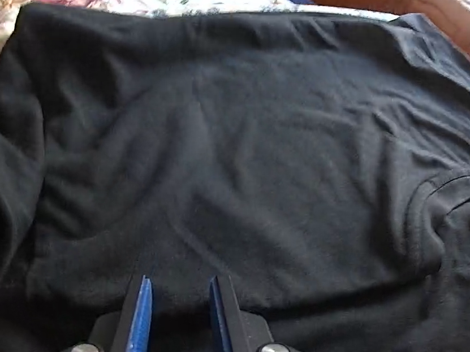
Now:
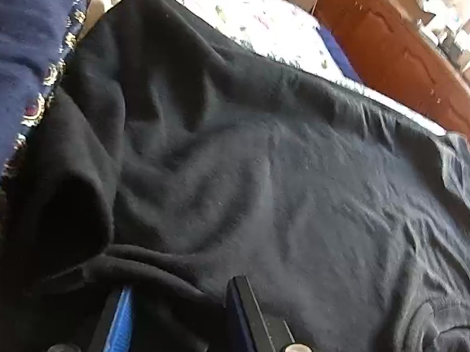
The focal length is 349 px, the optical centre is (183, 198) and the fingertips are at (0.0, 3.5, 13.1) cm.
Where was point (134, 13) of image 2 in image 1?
[28, 32]
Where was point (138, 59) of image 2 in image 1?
[43, 68]
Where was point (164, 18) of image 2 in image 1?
[55, 24]
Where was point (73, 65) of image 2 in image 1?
out of view
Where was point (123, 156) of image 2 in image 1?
[45, 154]
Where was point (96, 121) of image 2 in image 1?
[18, 134]
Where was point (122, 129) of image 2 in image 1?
[41, 132]
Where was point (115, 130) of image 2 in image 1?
[35, 135]
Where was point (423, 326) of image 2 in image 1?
[426, 206]
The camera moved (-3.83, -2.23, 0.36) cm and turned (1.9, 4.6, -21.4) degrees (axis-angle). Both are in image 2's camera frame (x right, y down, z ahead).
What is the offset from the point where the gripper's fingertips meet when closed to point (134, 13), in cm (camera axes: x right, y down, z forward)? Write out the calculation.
Same point in image 1: (28, 32)
Lens distortion: too large to triangulate
Depth ≈ 16.7 cm
Right of the camera ≈ -2.6 cm
Down from the camera ≈ -9.9 cm
Offset = (right, down, depth) − fingertips = (-2.6, -9.9, 16.7) − (0.0, 3.5, 13.1) = (-2.6, -13.4, 3.6) cm
Would the fingertips close on that exact spot? no
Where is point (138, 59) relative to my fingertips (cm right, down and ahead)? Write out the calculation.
Same point in image 1: (43, 68)
Lens distortion: too large to triangulate
Depth ≈ 16.8 cm
Right of the camera ≈ -2.3 cm
Down from the camera ≈ -7.2 cm
Offset = (right, down, depth) − fingertips = (-2.3, -7.2, 16.8) − (0.0, 3.5, 13.1) = (-2.3, -10.7, 3.7) cm
Would the fingertips close on that exact spot? no
